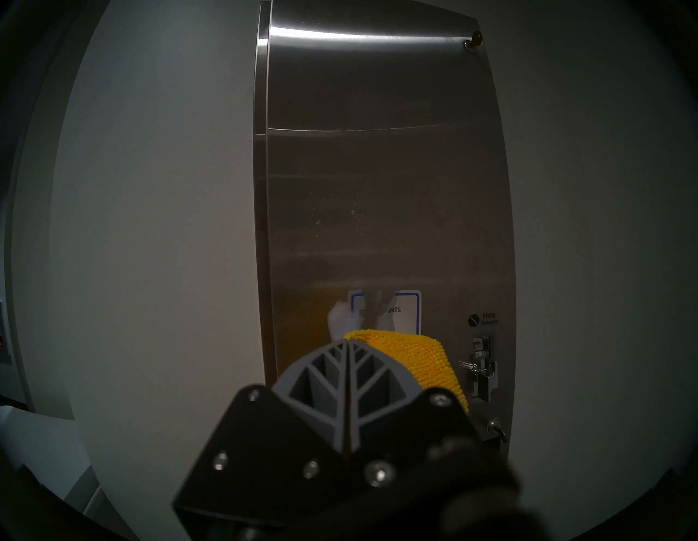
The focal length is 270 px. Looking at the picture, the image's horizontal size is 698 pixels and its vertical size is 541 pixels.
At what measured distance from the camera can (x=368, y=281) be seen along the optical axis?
0.937 feet

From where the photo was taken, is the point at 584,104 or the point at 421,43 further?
the point at 584,104

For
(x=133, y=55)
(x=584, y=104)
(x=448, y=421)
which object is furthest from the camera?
(x=584, y=104)

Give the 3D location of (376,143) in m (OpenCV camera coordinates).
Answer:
(0.032, -0.143, 0.286)

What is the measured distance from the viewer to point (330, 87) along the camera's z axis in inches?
10.82

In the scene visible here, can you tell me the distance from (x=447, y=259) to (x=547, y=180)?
28.3 centimetres

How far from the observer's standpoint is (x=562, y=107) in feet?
1.376

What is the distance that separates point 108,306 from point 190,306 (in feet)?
0.346

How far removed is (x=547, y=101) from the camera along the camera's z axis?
41.1 centimetres

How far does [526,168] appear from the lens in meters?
0.396

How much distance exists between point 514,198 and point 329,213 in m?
0.307

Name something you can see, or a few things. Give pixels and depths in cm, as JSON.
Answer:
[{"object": "white-blue label", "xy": [403, 312], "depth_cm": 29.4}, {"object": "cloth", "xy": [414, 361], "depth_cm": 12.3}]

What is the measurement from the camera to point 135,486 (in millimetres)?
275

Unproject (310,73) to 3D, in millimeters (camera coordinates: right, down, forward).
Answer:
(-42, -220, 270)

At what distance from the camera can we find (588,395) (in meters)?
0.431

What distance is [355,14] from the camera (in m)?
0.280

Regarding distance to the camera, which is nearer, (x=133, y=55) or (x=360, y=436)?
(x=360, y=436)

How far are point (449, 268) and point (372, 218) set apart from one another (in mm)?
108
